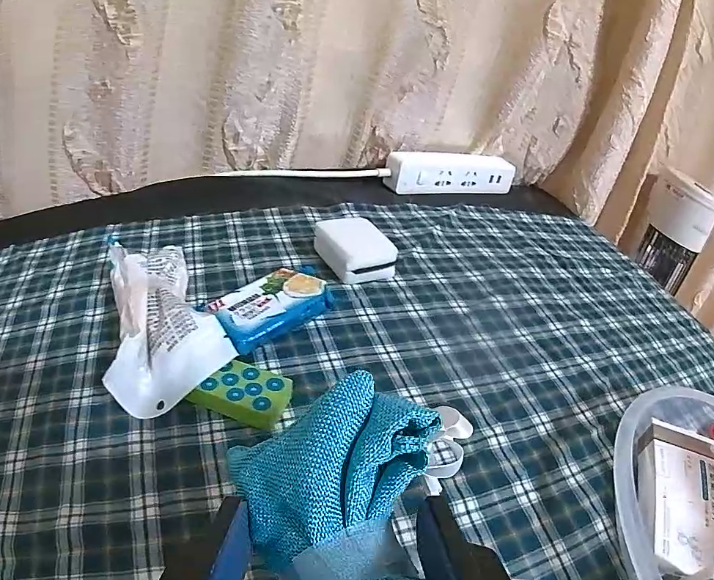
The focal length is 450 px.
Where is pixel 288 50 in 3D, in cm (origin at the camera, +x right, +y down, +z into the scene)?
(-6.5, -24.9, 41.5)

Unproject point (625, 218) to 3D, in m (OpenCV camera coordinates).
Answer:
(0.429, -0.137, 0.637)

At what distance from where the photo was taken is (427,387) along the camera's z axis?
10.63 inches

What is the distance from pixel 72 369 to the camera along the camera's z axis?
0.787ft

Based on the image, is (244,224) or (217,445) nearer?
(217,445)

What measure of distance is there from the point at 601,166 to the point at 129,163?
0.60 metres

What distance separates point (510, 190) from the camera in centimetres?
61.8

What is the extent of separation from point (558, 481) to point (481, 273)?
21.3cm

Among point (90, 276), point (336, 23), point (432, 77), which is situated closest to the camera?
point (90, 276)

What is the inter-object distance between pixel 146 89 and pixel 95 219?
141mm

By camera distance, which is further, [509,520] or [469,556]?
[509,520]

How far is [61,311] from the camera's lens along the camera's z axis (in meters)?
0.28

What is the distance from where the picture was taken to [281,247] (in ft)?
1.27

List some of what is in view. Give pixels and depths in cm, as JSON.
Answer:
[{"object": "teal cloth", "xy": [336, 498], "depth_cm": 10.2}]

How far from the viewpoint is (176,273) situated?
0.27 meters

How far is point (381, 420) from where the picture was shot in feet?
0.38

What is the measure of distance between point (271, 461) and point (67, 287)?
0.949 ft

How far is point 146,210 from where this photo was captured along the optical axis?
0.42 meters
